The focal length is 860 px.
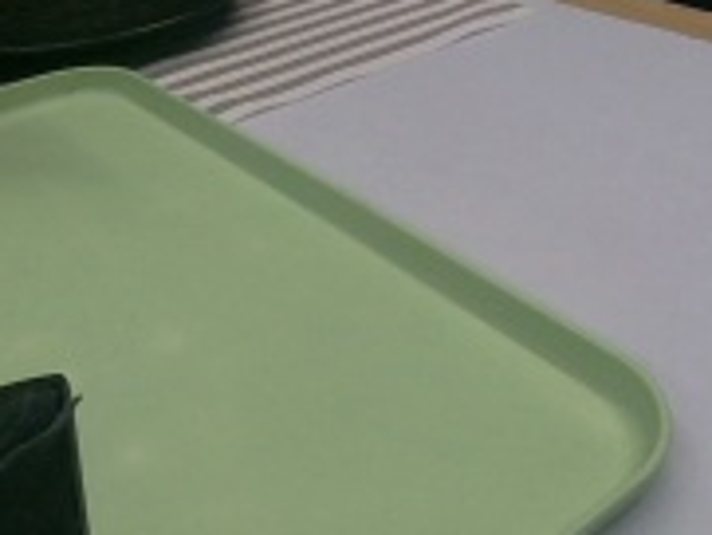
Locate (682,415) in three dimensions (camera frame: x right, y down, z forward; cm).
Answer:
(9.0, 4.0, 22.7)

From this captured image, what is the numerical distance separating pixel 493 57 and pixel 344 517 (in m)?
0.318

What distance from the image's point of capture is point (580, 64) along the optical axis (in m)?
0.441

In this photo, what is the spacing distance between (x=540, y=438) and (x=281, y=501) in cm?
7.0

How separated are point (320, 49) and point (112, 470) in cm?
31.9

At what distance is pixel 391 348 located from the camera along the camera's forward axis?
258 millimetres

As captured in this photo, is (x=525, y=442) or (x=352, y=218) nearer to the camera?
(x=525, y=442)

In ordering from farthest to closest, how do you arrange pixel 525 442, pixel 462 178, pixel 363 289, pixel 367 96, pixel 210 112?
1. pixel 367 96
2. pixel 210 112
3. pixel 462 178
4. pixel 363 289
5. pixel 525 442

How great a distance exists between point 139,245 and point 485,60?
0.223 meters

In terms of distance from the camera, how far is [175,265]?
30.8 centimetres

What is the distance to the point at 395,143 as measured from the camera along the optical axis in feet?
1.261

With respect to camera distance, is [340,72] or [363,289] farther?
[340,72]

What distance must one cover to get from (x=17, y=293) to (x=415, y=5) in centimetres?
33.1

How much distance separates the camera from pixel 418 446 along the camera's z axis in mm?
223

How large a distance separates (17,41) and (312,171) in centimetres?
23.6

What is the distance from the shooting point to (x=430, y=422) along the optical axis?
0.230 meters

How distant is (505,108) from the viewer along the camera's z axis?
406 millimetres

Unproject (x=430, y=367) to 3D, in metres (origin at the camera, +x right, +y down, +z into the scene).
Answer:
(0.022, 0.030, 0.248)

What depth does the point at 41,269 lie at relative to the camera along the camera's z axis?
1.033 feet

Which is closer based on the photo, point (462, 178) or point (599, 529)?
point (599, 529)

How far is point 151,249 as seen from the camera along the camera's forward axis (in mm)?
318

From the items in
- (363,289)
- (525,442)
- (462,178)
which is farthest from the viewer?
(462,178)

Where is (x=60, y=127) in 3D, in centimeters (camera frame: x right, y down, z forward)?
(-13.8, -6.5, 41.9)
